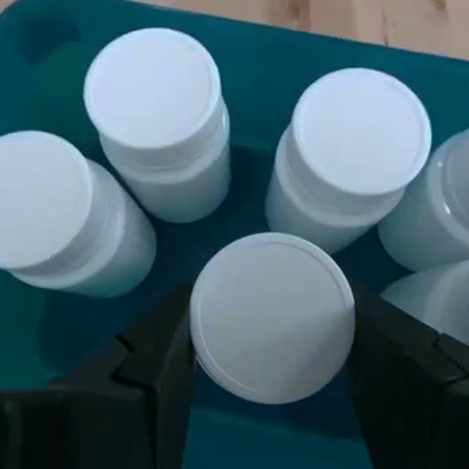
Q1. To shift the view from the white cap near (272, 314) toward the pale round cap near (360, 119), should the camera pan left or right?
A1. right

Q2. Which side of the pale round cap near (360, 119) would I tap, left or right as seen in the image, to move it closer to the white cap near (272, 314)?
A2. right

